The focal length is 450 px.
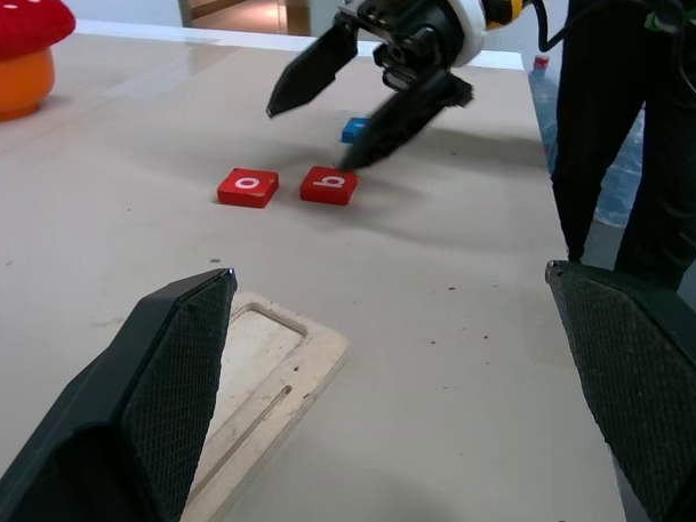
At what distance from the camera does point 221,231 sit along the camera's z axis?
25.6 centimetres

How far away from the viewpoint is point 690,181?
81.0 cm

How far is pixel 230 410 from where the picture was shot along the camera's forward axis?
16.4 cm

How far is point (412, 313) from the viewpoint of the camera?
0.678ft

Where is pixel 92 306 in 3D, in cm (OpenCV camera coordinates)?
(-11.7, 2.1, 20.6)

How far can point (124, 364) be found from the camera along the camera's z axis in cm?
6.4

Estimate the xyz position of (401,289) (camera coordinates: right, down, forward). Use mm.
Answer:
(26, 14, 220)

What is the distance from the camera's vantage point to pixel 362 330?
198 mm

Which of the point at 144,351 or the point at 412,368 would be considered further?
the point at 412,368

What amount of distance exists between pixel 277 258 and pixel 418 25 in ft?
0.48

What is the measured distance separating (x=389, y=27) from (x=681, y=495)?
24.7 centimetres

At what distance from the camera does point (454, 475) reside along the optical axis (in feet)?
0.48

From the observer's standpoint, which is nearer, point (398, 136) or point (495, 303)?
point (495, 303)

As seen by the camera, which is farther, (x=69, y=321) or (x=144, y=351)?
(x=69, y=321)

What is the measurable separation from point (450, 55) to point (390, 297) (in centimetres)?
14.3

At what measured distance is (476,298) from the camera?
215 millimetres

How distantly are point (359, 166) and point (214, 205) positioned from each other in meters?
0.10
